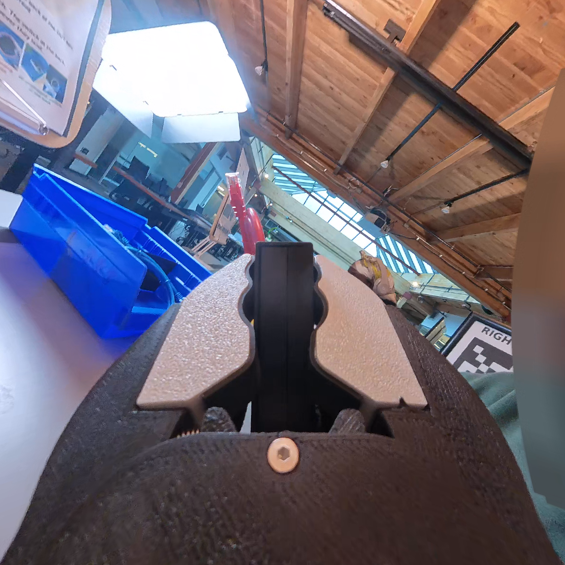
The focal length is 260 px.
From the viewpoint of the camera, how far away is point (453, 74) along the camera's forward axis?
245.6 cm

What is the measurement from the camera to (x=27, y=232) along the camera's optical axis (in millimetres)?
371

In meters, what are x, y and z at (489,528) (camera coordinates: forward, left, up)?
(0.042, -0.033, -0.039)

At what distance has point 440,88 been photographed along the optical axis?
225.8 cm

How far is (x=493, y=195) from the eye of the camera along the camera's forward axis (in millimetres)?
3539

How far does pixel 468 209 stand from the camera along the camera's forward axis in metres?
4.060

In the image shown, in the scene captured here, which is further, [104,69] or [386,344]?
[104,69]

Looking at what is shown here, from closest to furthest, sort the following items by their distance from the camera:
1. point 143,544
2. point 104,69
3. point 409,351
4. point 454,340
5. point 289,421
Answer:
1. point 143,544
2. point 409,351
3. point 289,421
4. point 104,69
5. point 454,340

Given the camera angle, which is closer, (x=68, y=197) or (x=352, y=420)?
(x=352, y=420)

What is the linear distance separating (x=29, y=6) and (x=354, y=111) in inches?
166.71

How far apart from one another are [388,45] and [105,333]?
3071mm

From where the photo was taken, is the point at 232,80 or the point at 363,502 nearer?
the point at 363,502

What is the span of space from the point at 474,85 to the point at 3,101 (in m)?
3.463

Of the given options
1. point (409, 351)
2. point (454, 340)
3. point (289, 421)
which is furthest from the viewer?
point (454, 340)

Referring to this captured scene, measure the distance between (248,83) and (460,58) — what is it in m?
3.485

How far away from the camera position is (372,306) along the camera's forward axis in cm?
9.3

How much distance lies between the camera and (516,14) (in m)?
1.845

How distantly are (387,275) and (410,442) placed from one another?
1581 millimetres

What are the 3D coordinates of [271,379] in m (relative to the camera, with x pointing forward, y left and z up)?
(0.106, 0.004, -0.039)

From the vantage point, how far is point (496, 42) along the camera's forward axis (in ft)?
6.543

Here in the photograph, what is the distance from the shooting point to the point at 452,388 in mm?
66

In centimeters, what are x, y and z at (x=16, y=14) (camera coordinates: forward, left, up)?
(25.6, 26.5, 26.7)

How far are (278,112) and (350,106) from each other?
167.3cm
